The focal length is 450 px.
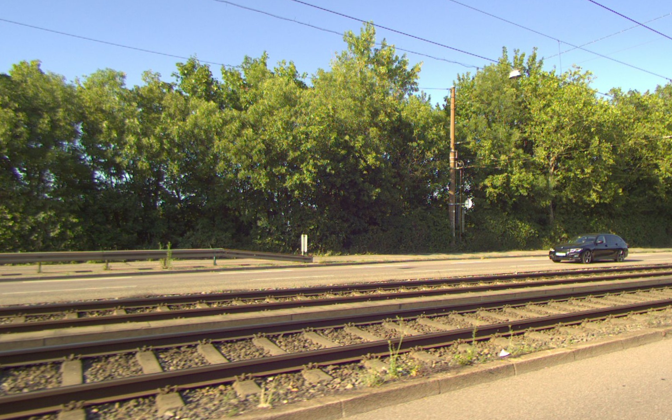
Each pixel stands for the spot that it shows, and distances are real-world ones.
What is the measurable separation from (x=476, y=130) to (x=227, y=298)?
32901 mm

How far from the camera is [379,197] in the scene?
98.1 ft

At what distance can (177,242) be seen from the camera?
21735 mm

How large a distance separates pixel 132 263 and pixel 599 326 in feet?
54.7

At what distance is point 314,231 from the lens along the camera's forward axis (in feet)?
84.0

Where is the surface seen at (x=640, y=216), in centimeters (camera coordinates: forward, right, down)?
(4646, 3248, 65)

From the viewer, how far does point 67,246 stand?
18.9 meters

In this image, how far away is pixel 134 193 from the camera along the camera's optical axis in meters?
21.3

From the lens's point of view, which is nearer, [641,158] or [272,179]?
[272,179]

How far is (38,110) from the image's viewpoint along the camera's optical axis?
2085 cm

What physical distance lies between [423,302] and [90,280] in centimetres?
1002

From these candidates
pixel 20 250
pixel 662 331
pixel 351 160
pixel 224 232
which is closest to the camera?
pixel 662 331

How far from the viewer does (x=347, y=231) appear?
1179 inches

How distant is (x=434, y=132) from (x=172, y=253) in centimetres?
2302

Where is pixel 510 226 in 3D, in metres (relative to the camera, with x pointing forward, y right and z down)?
(35.55, 14.02, 1.26)

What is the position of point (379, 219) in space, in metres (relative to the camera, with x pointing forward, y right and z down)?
(29.13, 2.85, 0.61)

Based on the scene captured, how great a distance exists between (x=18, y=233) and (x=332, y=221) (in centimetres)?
1474

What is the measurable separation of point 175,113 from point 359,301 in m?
20.2

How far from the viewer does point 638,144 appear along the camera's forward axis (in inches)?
1758

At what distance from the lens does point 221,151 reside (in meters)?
23.3

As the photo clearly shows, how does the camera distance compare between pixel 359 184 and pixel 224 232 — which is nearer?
pixel 224 232

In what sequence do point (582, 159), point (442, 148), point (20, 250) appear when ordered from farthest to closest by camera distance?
point (582, 159) → point (442, 148) → point (20, 250)

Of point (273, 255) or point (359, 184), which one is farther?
point (359, 184)
